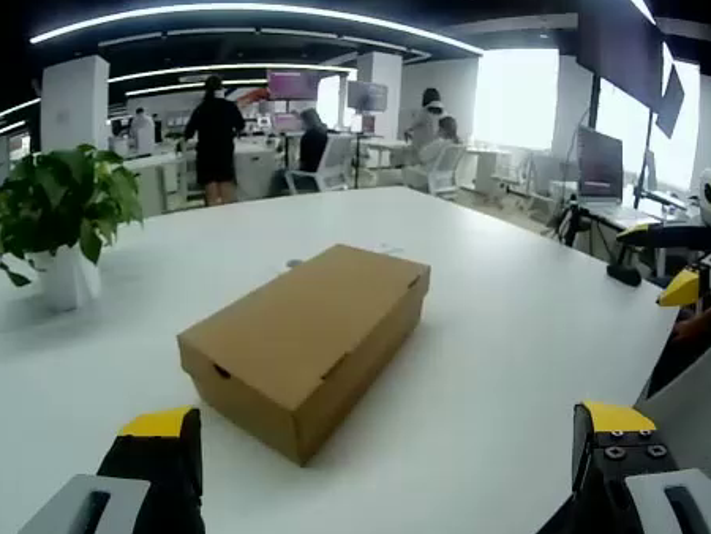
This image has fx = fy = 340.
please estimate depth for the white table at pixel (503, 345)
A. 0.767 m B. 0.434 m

B

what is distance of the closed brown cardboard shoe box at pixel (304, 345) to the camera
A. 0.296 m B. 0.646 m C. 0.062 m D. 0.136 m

A

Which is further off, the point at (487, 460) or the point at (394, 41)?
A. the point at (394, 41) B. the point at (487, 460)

A

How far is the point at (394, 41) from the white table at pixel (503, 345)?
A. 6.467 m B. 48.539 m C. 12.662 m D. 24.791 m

A

